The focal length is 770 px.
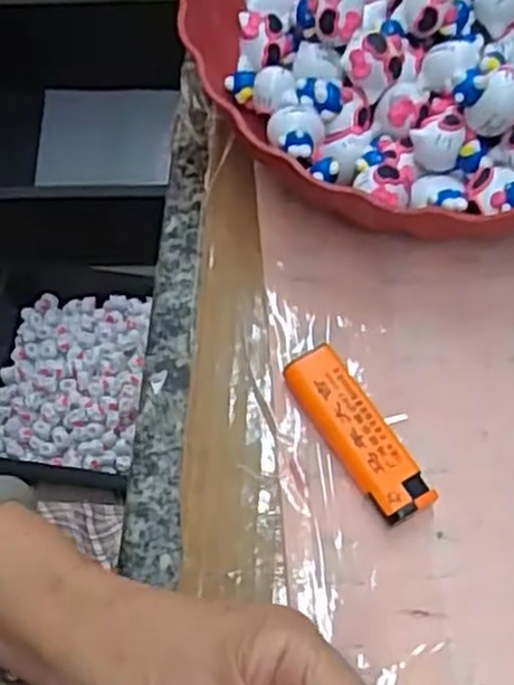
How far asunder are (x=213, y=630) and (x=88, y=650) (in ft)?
0.133

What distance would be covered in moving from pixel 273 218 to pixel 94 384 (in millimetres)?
752

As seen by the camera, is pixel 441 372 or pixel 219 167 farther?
pixel 219 167

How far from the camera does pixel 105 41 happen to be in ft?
4.540

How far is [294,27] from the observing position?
0.410 m

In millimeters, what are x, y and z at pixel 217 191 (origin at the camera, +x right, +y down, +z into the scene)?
(-20, -70, 399)

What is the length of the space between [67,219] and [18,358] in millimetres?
215

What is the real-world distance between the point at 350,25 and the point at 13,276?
90.8 cm

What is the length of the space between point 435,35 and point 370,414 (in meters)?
0.189

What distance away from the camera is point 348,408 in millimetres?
322

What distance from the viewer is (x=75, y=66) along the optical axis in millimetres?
1429

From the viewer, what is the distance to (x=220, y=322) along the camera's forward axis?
1.192 ft

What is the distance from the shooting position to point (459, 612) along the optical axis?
29.5 cm

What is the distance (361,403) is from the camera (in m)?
0.322

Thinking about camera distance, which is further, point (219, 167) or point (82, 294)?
point (82, 294)

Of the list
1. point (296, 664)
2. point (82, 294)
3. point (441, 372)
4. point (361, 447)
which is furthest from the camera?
point (82, 294)

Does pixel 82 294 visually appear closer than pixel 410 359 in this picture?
No

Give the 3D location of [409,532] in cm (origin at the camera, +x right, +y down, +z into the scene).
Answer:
(6.2, 7.8, 31.0)

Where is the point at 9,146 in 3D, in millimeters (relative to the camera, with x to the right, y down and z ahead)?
(-476, -361, 1550)

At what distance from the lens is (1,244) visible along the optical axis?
118.7 centimetres

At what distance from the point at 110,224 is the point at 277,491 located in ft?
2.954

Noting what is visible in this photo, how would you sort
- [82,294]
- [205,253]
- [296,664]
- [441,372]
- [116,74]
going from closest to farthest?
[296,664] → [441,372] → [205,253] → [82,294] → [116,74]

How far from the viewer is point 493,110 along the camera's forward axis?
1.139 ft
